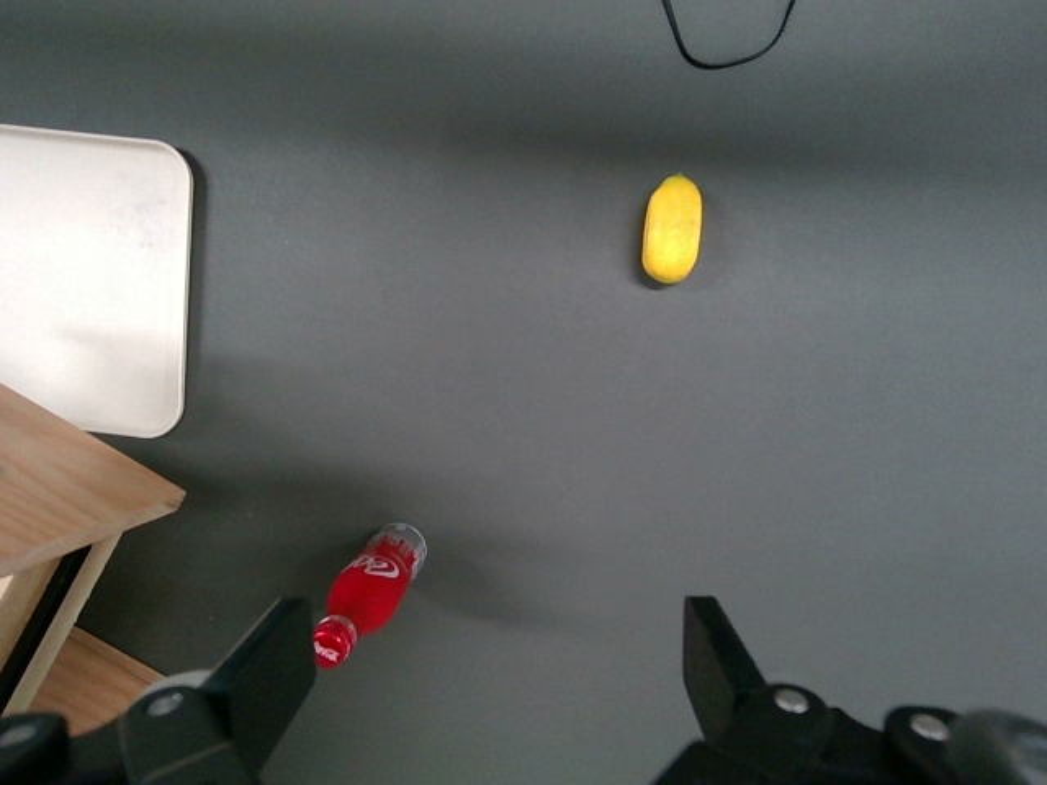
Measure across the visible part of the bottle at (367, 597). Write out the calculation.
Physical span ≈ 5.2 cm
Endpoints: (340, 573), (390, 618)
Span in pixels = √((390 - 340)² + (618 - 573)²) = 67 px
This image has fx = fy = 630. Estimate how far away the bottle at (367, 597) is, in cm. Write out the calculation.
Depth = focal length · physical span / span in pixels = 630 · 5.2 / 67 = 48.9 cm
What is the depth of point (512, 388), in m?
0.58
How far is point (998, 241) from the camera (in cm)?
55.2
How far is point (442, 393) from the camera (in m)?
0.58
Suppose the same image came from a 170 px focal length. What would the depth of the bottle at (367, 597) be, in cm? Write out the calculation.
Depth = focal length · physical span / span in pixels = 170 · 5.2 / 67 = 13.2 cm
